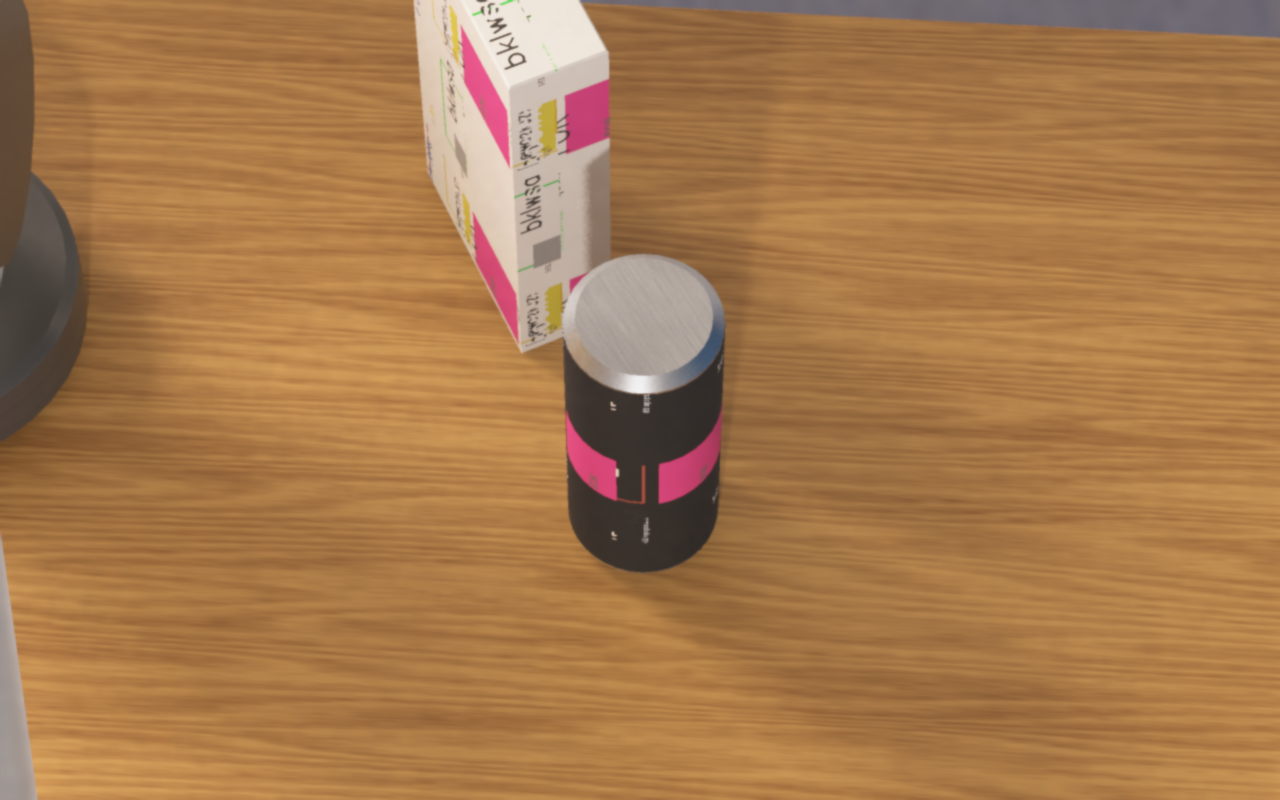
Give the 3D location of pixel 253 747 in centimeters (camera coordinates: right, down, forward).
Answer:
(-13.3, 11.9, 137.1)

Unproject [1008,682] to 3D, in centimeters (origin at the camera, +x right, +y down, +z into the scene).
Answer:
(12.8, 9.8, 138.4)

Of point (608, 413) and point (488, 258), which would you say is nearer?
point (608, 413)

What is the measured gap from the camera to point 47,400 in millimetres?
1431

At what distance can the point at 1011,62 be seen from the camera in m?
1.51

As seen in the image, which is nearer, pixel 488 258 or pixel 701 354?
pixel 701 354

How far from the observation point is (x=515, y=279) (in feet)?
4.62

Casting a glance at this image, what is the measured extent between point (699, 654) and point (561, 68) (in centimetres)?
21.8

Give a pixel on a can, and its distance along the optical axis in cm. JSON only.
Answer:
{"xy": [643, 411], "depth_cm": 130.1}

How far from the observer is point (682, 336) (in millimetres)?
1297

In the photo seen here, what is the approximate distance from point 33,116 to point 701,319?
255 mm

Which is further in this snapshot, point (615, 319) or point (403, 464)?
point (403, 464)

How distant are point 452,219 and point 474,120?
0.11 meters

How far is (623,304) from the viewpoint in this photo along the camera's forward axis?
1.30 metres

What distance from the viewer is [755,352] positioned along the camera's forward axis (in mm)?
1450

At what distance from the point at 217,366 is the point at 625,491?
0.18 metres

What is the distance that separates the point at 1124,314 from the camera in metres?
1.46

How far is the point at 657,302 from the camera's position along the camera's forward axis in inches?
51.32
